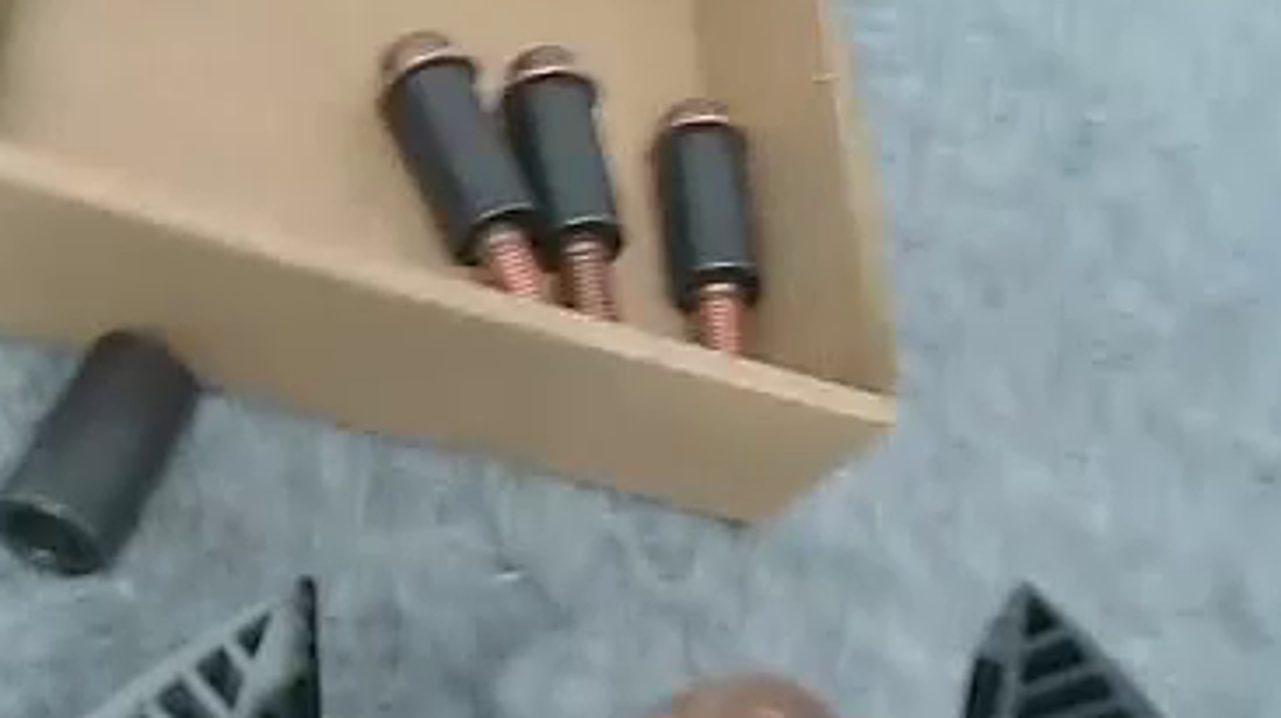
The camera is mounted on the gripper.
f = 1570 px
In this image, the depth of the cardboard box located at <369, 337> is roughly 245 millimeters.
The span of the loose black sleeve located at <92, 446> along its longest direction is 39 millimeters.
Side to side, the width of the loose black sleeve located at <92, 446> is about 19 millimeters.
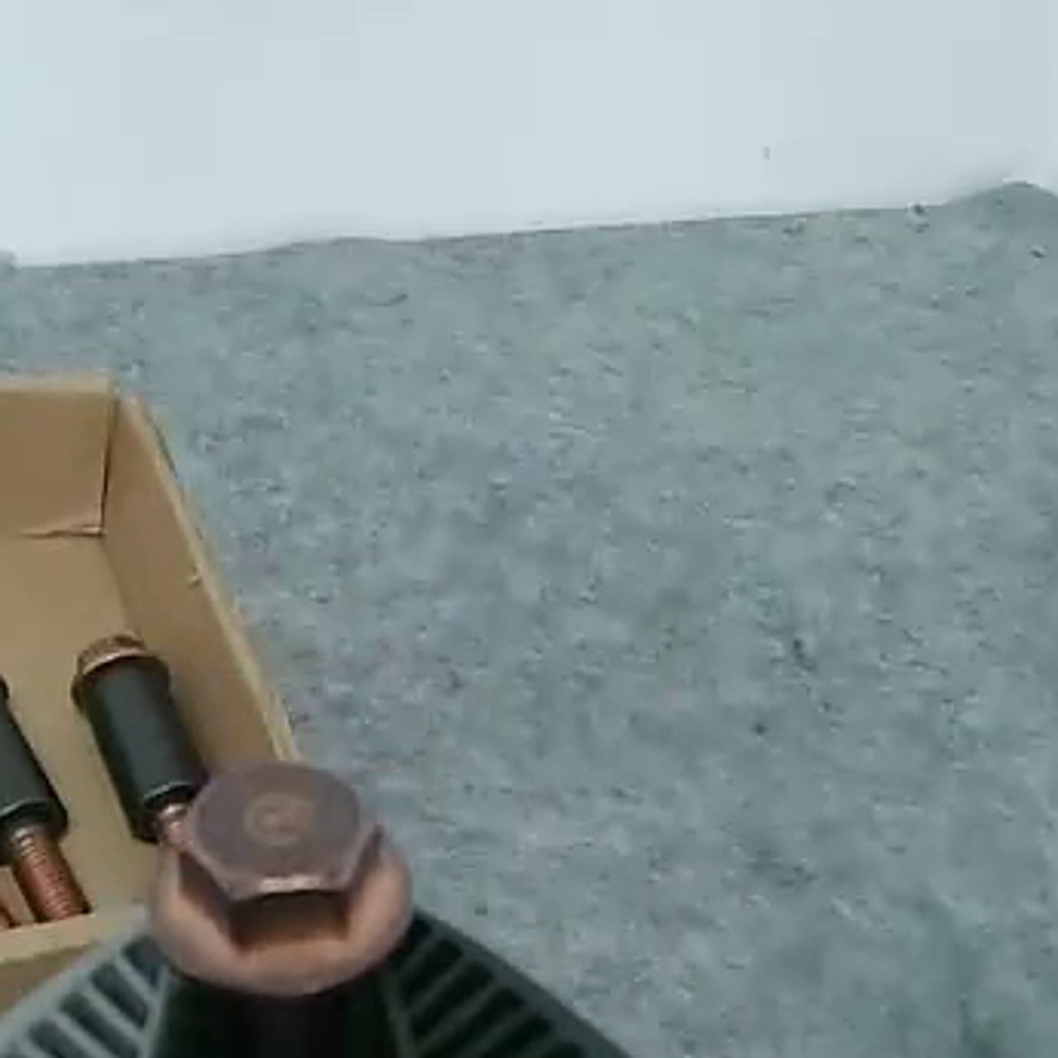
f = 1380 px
In this image, the depth of the copper bolt located at <283, 872> is roughly 115 millimeters.
Side to side, the width of the copper bolt located at <283, 872> is about 20 millimeters.
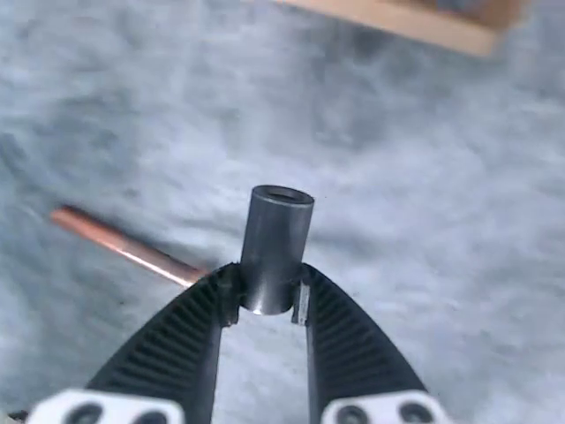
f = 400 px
In this image, the depth of the dark sleeve located at <275, 233> is roughly 109 millimeters.
Side to side, the width of the dark sleeve located at <275, 233> is about 17 millimeters.
